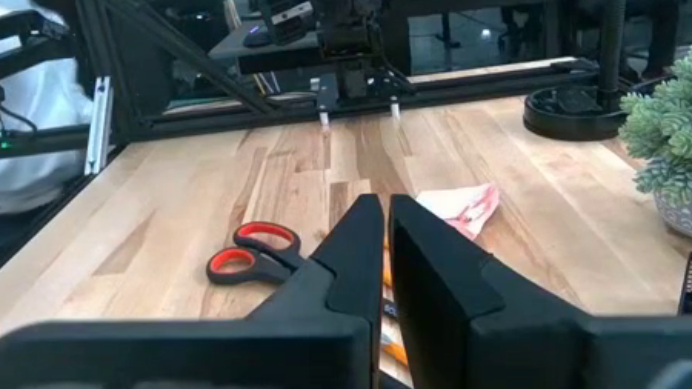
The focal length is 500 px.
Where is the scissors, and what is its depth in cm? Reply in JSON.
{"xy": [266, 262], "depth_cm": 39.7}
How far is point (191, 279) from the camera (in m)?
0.41
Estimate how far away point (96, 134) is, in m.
0.69
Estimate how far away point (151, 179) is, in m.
0.62
